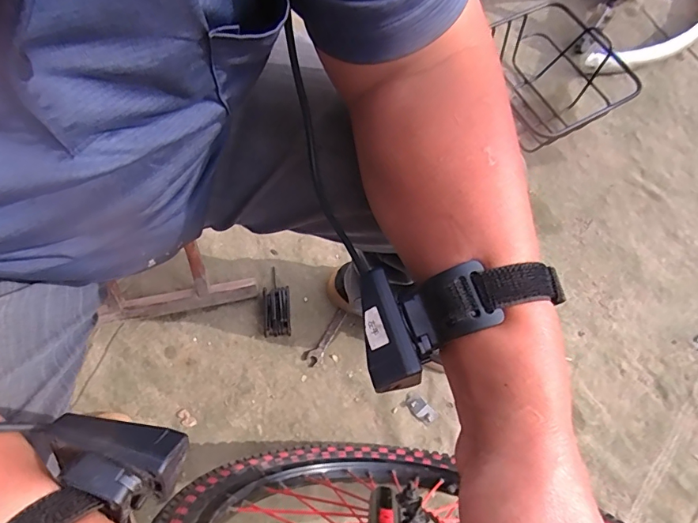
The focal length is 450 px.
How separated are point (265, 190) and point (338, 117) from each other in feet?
0.314

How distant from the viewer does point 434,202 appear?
0.830ft

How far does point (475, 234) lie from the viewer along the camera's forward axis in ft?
0.798

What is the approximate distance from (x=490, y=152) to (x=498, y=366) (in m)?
0.112

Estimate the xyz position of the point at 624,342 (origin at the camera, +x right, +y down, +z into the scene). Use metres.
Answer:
(0.460, 0.136, 0.787)

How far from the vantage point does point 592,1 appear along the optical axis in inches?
41.98

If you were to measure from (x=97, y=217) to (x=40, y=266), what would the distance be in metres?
0.072

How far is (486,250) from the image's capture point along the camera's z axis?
0.791ft

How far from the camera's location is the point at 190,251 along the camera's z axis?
0.713 meters

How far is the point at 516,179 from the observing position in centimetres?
25.2

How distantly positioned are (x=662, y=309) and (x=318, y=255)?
600 mm

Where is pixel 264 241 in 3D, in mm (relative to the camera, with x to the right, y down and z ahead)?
(-155, -36, 816)

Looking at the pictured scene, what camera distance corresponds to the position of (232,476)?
0.540 meters

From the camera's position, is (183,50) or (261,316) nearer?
(183,50)

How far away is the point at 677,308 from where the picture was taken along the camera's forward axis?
31.55 inches

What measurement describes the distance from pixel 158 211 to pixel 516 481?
0.921 ft

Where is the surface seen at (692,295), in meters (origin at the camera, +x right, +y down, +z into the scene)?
(0.585, 0.059, 0.806)

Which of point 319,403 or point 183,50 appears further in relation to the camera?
point 319,403

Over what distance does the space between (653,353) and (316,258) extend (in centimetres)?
58.9

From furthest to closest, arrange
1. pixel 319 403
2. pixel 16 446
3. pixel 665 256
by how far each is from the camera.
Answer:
pixel 665 256, pixel 319 403, pixel 16 446

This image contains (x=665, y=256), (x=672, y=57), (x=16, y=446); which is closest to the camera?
(x=16, y=446)

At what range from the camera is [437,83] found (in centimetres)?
25.3

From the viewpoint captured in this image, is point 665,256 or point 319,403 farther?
point 665,256
